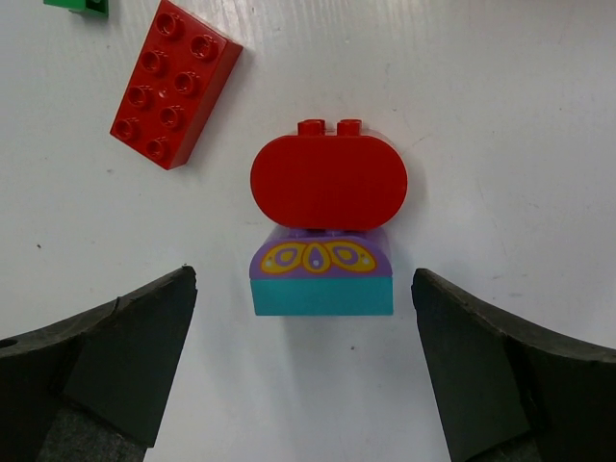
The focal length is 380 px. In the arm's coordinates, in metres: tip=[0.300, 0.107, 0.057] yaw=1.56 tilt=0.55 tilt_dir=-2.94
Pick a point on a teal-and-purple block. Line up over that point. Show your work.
Teal-and-purple block: pixel (321, 284)
Where the gripper would land: (308, 260)
Offset right in the image ≈ 0.006 m
Offset up in the image ≈ -0.011 m
Image right, in the arm's axes = (cos(yaw), sin(yaw)) = (cos(1.56), sin(1.56)) = (0.011, 1.000)
Image up, in the arm's axes = (-sin(yaw), cos(yaw)) = (-1.000, 0.011)
Move = offset right × image right + offset up × image up = 0.006 × (0.011, 1.000) + (-0.011) × (-1.000, 0.011) = (0.011, 0.006) m
New position = tip + move = (0.300, 0.107) + (0.011, 0.006) = (0.311, 0.113) m
Length of the move = √(0.011² + 0.006²) = 0.013 m
Lined up already (within 0.02 m)? 0.013 < 0.02, so yes
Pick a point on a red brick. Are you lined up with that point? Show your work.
Red brick: pixel (174, 85)
Where the gripper would land: (308, 260)
Offset right in the image ≈ -0.058 m
Offset up in the image ≈ 0.071 m
Image right, in the arm's axes = (cos(yaw), sin(yaw)) = (cos(1.56), sin(1.56)) = (0.011, 1.000)
Image up, in the arm's axes = (-sin(yaw), cos(yaw)) = (-1.000, 0.011)
Move = offset right × image right + offset up × image up = -0.058 × (0.011, 1.000) + 0.071 × (-1.000, 0.011) = (-0.072, -0.057) m
New position = tip + move = (0.300, 0.107) + (-0.072, -0.057) = (0.228, 0.050) m
Length of the move = √((-0.072)² + (-0.057)²) = 0.092 m
Lined up (within 0.02 m)? 0.092 ≥ 0.02, so no
